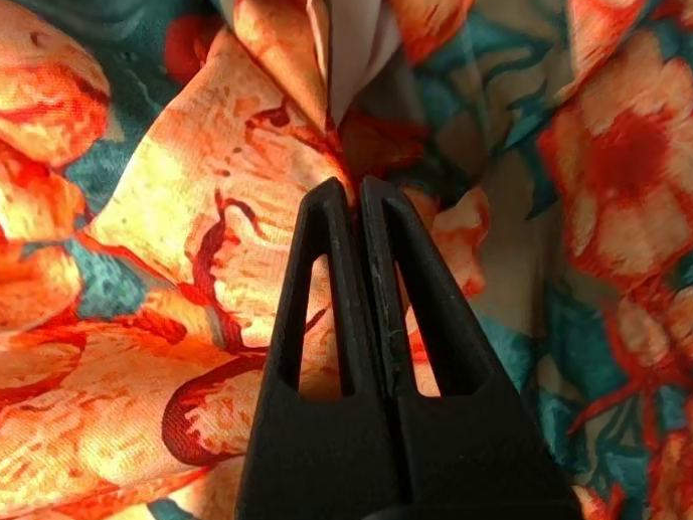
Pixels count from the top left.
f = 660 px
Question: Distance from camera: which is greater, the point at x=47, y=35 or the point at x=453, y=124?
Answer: The point at x=453, y=124.

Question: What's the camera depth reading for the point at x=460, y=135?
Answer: 0.220 m.

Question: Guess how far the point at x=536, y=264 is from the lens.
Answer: 0.243 m.

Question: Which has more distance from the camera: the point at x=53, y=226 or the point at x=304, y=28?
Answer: The point at x=53, y=226.

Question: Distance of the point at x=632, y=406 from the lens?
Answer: 0.271 m.

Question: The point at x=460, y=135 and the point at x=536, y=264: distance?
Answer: 0.058 m.

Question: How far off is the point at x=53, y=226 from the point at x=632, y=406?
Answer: 0.227 m.

